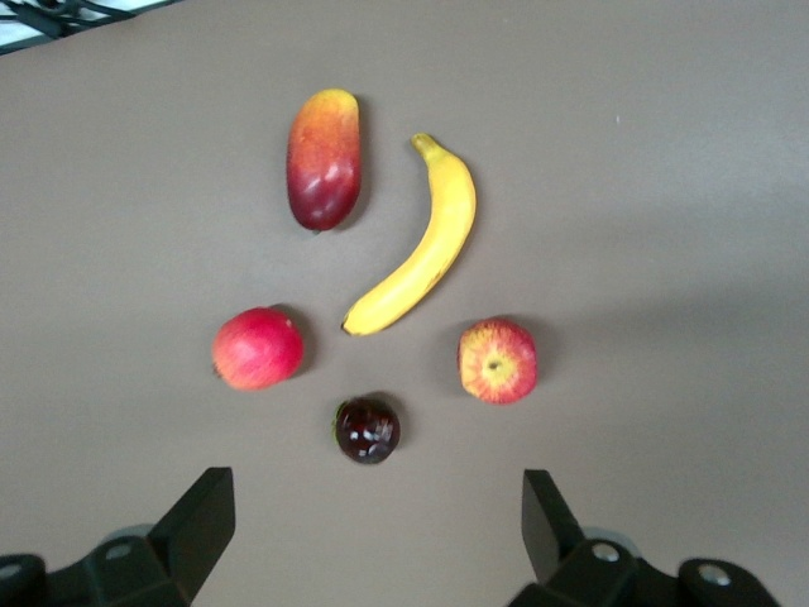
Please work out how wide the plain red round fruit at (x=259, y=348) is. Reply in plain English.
Just about 0.08 metres.
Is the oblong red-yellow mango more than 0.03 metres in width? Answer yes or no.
yes
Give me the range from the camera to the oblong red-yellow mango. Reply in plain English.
Estimated at 0.40 metres.
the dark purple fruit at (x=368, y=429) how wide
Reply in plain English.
The dark purple fruit at (x=368, y=429): about 0.06 metres.
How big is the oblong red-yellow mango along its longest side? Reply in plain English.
Around 0.12 metres long.
